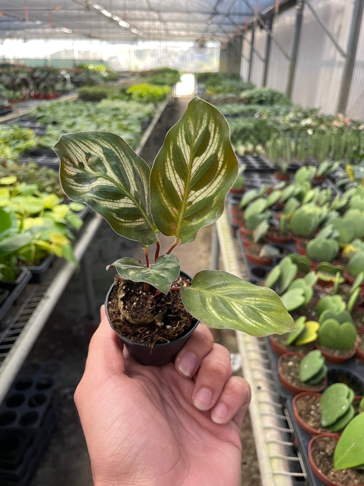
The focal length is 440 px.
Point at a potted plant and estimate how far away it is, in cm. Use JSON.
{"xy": [169, 214], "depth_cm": 27.8}
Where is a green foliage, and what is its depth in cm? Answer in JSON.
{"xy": [235, 304], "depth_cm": 25.0}
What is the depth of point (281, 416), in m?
0.404
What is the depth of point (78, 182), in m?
0.267
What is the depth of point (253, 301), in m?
0.250
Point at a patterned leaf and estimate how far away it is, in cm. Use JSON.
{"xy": [192, 172], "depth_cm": 26.3}
